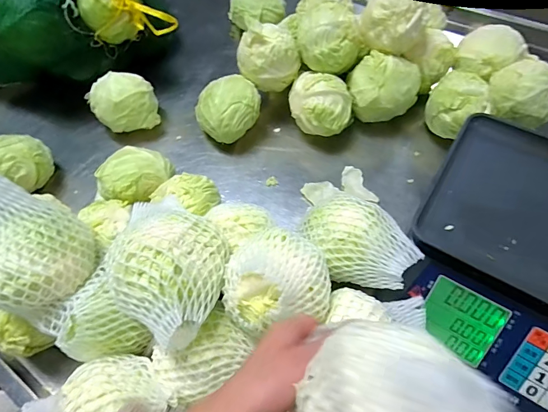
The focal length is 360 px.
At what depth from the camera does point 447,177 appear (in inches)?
19.08

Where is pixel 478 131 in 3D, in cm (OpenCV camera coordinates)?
(29.1, -10.7, 51.9)

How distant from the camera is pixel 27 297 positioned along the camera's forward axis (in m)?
0.396

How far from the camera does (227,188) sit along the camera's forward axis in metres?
0.652

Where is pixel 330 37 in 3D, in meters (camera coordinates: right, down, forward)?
(0.096, -0.283, 0.612)

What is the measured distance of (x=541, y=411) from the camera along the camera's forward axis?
0.425 meters

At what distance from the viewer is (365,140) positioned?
700 mm

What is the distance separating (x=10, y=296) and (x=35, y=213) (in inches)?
3.61

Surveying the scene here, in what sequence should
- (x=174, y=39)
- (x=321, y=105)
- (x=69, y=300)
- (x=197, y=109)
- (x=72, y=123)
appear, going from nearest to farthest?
(x=69, y=300), (x=321, y=105), (x=197, y=109), (x=72, y=123), (x=174, y=39)

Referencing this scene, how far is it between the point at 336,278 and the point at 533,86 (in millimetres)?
459

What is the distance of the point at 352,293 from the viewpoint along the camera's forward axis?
45.3 centimetres

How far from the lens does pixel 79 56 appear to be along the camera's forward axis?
0.714 m

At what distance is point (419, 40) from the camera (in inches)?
25.87

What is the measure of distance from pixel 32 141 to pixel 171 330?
1.536ft

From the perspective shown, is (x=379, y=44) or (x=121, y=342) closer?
(x=121, y=342)

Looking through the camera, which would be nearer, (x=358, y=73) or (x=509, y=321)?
(x=509, y=321)

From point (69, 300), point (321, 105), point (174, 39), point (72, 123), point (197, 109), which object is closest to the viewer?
point (69, 300)

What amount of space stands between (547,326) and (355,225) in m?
0.241

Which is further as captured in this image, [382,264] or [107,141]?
[107,141]

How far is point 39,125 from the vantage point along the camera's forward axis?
29.95 inches

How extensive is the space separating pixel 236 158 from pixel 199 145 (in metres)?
0.084

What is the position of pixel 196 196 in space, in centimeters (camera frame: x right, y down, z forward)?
(-11.5, -1.4, 54.5)

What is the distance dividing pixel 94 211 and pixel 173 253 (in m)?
0.220
